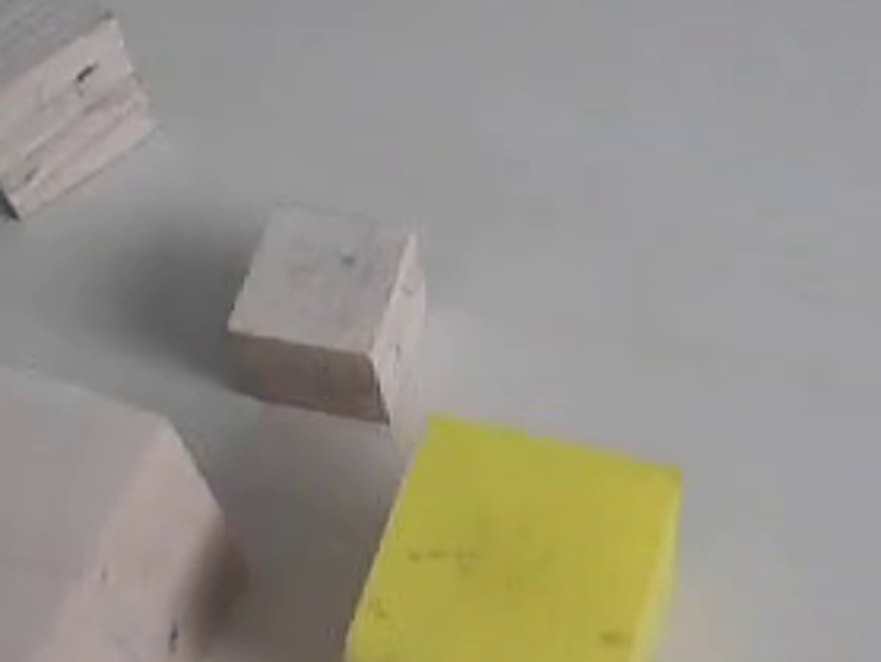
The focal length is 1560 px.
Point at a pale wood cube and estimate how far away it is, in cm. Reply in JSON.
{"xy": [331, 311], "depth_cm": 39.5}
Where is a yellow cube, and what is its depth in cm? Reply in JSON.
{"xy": [521, 581], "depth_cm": 33.6}
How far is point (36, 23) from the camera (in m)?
0.432
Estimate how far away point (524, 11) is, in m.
0.493
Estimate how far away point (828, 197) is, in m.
0.454
